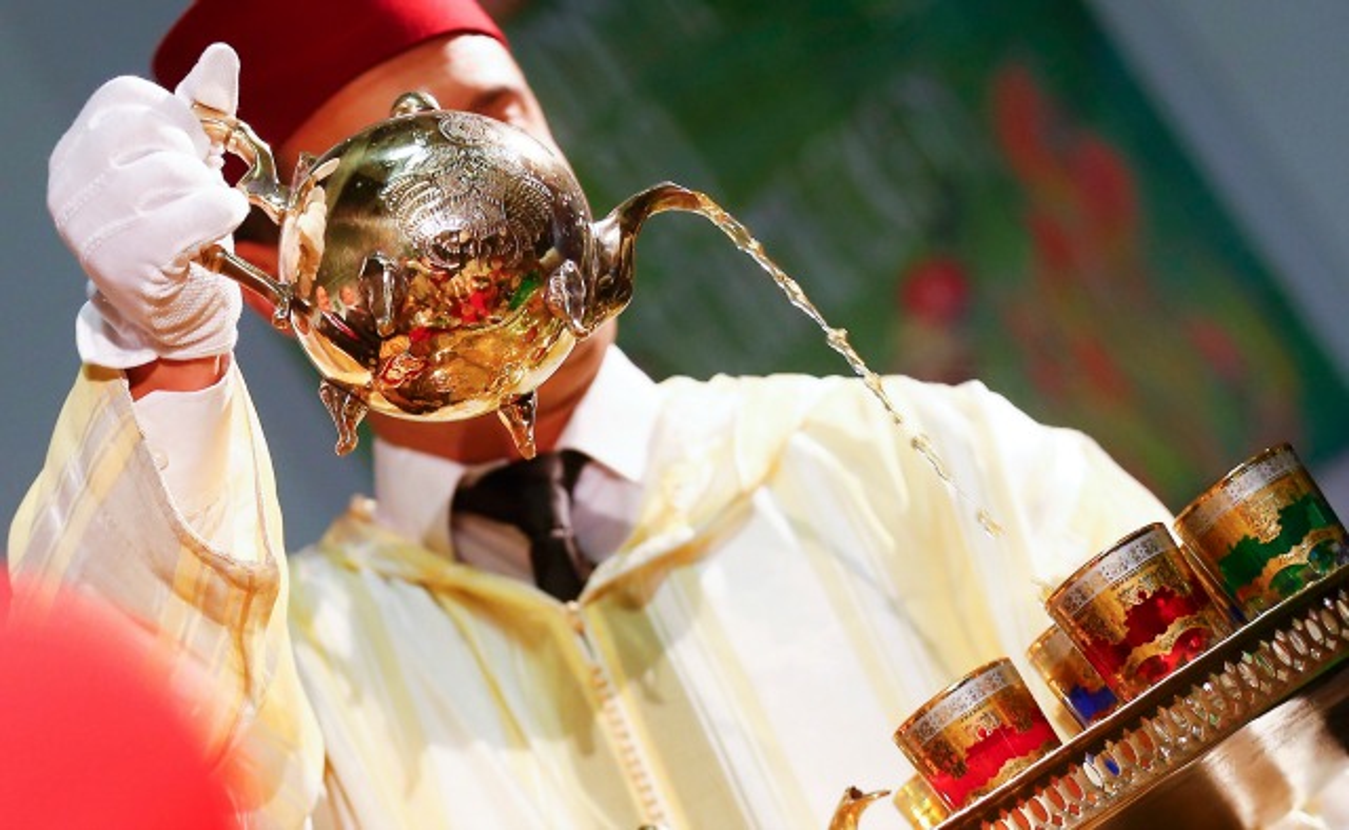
Is the shirt collar more in the foreground than the white glove? (Y/N)
Answer:
N
So how far away from us is the teapot handle in this picture? Answer in m.
Answer:
I'd say 1.46 m.
Which of the two, the black necktie or the teapot spout, is further from the camera?
Answer:
The black necktie, it's more distant.
how far is it the teapot spout @ (624, 245) to the shirt collar @ (587, 432)
Answer in m.
Answer:
0.39 m or so.
Which sits in front relative to the camera, the spot at (639, 567) or the ornate silver teapot?
Answer:
The ornate silver teapot sits closer.
What's the camera's distance to the spot at (1042, 485)? Answer in m.
Answer:
1.79 m.
What's the camera depth reading for the spot at (1116, 11)? Answer in m.
Answer:
Roughly 2.15 m from the viewpoint.
